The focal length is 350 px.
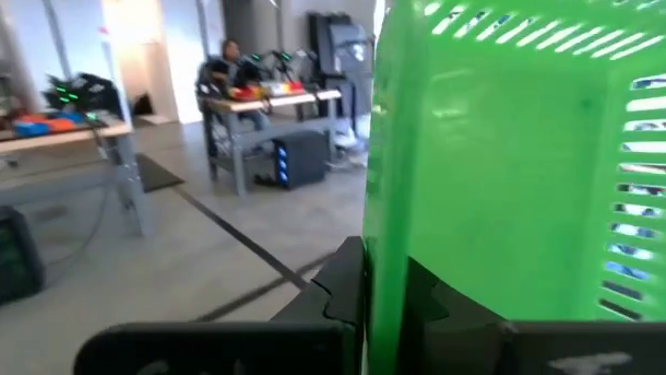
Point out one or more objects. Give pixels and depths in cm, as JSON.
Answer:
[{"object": "person", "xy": [228, 70], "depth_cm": 344.4}]

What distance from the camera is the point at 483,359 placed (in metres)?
0.039

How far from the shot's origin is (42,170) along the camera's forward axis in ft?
8.569

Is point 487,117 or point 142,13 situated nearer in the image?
point 487,117

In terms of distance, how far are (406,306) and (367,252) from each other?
27mm

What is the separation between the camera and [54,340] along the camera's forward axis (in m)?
1.735

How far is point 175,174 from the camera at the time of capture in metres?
3.979

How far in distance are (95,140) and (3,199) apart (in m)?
0.603

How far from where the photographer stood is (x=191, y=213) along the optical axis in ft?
10.035

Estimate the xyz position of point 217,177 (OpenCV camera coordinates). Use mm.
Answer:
(-1263, -106, 3863)

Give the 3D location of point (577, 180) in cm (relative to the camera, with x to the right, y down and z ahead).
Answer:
(8.8, -0.2, 12.7)

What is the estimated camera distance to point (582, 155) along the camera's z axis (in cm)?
12.7

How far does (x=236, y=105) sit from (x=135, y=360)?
324.6 cm

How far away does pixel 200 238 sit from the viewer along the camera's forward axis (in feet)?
8.711

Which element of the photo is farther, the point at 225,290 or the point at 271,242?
the point at 271,242

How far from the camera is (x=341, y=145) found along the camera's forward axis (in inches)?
170.69

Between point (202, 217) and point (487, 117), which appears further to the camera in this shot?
point (202, 217)

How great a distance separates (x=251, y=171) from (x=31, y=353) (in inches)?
92.09
